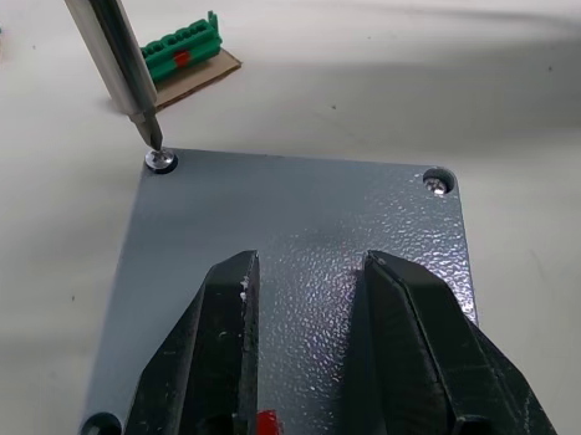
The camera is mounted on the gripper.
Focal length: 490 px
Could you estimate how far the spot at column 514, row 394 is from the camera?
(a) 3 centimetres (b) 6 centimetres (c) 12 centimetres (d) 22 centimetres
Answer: b
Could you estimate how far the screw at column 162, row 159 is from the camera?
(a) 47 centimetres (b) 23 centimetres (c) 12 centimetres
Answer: c
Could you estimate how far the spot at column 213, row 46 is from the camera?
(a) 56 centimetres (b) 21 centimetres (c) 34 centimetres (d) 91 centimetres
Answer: b
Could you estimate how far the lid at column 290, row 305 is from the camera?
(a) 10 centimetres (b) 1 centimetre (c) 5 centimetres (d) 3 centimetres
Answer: a
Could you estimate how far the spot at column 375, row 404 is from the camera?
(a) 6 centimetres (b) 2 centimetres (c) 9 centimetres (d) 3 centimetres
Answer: c
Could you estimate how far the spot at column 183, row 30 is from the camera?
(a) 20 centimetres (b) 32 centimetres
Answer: a
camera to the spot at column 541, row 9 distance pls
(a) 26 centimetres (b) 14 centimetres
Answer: a
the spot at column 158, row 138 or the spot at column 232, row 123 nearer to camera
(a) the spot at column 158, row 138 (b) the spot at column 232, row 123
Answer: a
